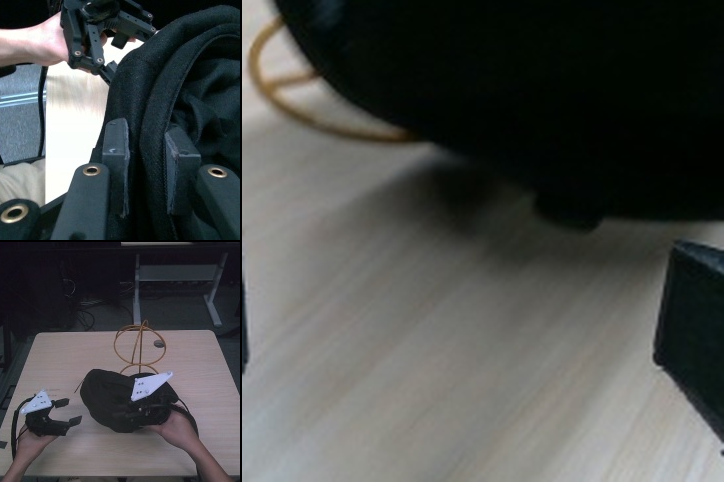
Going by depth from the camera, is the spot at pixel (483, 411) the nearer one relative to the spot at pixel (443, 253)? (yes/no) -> yes
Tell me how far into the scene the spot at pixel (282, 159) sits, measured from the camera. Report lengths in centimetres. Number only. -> 27.3
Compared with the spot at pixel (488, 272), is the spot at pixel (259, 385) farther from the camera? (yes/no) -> no
